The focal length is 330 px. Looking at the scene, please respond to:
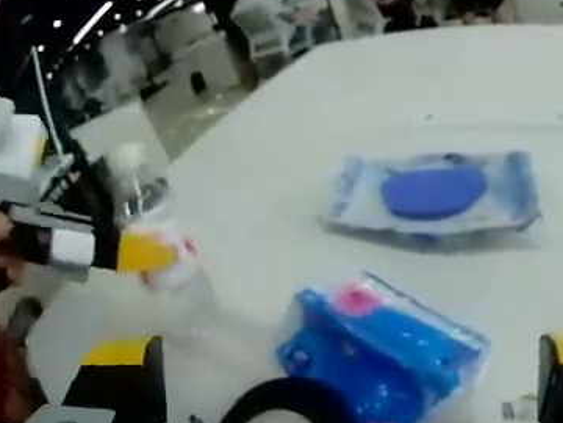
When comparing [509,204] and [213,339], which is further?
[213,339]

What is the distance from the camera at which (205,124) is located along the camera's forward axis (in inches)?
138.70

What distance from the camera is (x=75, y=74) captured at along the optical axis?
4.129m

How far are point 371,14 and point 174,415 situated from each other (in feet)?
8.206

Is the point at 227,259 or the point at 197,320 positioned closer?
the point at 197,320

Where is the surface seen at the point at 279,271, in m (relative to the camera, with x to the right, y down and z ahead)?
(-0.003, 0.058, 0.320)

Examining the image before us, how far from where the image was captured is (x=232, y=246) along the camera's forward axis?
38.1 centimetres

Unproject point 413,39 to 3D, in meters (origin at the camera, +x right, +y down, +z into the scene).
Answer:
(0.342, -0.469, 0.762)

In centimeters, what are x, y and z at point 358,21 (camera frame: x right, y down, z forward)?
(53.6, -145.3, 218.6)

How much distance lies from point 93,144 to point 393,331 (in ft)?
6.986

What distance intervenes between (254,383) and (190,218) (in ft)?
0.930

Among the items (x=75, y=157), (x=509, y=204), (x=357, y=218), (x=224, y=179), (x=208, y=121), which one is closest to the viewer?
(x=509, y=204)

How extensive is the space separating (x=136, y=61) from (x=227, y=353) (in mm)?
5658

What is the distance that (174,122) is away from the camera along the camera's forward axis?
4.216 m

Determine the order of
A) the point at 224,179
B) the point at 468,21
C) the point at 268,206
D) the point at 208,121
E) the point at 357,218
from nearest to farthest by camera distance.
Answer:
the point at 357,218
the point at 268,206
the point at 224,179
the point at 468,21
the point at 208,121

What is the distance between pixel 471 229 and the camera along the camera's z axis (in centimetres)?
23.4

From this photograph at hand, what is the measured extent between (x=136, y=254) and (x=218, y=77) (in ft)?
15.140

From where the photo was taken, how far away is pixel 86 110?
14.284ft

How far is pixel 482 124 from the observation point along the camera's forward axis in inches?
14.28

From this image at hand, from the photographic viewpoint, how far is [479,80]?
456mm

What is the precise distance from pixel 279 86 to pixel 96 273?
23.97 inches

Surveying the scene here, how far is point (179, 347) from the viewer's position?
296 mm
